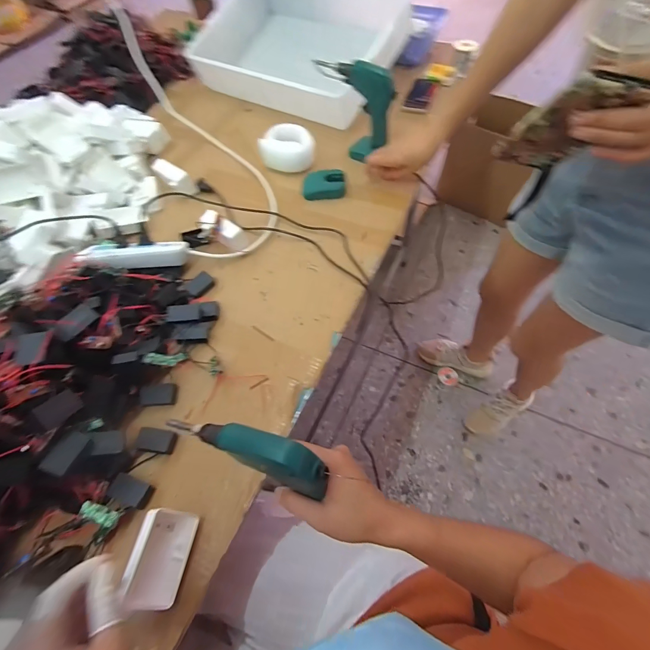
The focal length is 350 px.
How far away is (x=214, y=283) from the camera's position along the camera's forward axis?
61.5cm

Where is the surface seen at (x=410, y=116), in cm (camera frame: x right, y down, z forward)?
(21.2, -51.8, 86.7)

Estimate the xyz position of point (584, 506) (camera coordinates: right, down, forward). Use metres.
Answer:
(0.805, 0.564, 1.082)

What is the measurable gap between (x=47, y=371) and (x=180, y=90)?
949mm

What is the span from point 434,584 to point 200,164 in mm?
922

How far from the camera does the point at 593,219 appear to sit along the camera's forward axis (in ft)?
1.72

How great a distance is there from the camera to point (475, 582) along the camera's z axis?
347mm

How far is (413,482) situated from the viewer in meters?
1.14

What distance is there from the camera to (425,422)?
123.6 cm

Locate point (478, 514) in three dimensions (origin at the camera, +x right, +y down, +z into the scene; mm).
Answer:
(472, 583, 1074)

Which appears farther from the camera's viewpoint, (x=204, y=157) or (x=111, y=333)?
(x=204, y=157)

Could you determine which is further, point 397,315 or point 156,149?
point 397,315

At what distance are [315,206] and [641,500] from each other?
52.01 inches

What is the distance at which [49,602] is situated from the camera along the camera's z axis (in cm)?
28.2

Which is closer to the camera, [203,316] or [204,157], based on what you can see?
[203,316]

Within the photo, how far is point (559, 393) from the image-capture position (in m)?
1.26

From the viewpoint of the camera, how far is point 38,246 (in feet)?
1.97

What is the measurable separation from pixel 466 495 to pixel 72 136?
1378 millimetres

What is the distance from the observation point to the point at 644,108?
299 millimetres

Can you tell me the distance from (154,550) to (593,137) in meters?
0.62

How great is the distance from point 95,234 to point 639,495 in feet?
5.36

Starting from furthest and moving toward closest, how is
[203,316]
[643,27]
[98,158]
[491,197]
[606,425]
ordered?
[491,197] > [606,425] > [98,158] > [203,316] > [643,27]

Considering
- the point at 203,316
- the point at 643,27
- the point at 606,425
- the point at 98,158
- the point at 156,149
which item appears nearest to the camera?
the point at 643,27
